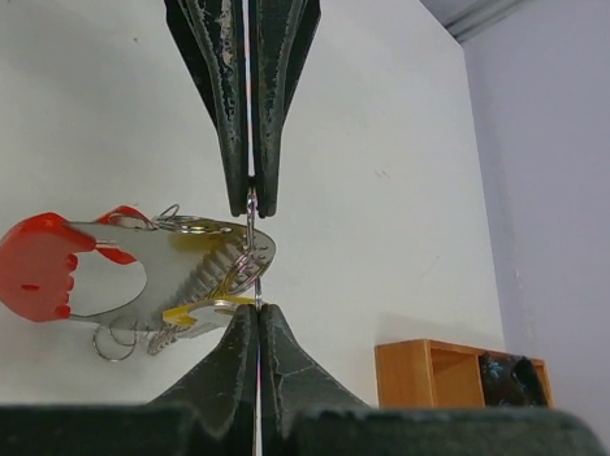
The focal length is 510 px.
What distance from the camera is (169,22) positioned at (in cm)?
16.7

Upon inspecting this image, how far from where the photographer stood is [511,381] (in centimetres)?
44.0

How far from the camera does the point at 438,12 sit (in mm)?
827

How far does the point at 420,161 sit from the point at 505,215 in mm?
182

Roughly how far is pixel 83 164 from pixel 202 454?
0.27m

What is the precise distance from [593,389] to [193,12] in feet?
1.98

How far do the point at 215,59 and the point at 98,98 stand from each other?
19.9 cm

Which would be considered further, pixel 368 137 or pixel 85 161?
pixel 368 137

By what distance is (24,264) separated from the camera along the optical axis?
15.9 centimetres

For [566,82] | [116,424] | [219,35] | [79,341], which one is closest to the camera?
[116,424]

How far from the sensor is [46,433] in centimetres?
3.1

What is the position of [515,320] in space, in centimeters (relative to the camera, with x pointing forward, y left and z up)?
(64.2, -26.0, -11.5)

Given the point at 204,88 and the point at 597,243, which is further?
the point at 597,243

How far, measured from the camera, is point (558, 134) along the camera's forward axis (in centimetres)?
68.6

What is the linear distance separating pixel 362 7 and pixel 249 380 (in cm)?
58.1

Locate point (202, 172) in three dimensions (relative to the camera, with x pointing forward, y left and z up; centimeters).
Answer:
(33.9, 6.9, 3.7)

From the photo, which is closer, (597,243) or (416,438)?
(416,438)

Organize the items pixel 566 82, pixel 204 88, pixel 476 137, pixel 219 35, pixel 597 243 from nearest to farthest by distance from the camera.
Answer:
pixel 219 35 → pixel 204 88 → pixel 597 243 → pixel 566 82 → pixel 476 137

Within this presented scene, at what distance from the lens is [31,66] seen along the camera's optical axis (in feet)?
0.88

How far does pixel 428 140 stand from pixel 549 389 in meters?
0.32

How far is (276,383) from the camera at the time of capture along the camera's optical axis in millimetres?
85

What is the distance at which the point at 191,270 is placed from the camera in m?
0.16

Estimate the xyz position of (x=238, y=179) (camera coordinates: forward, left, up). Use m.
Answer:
(0.136, 0.018, 0.013)
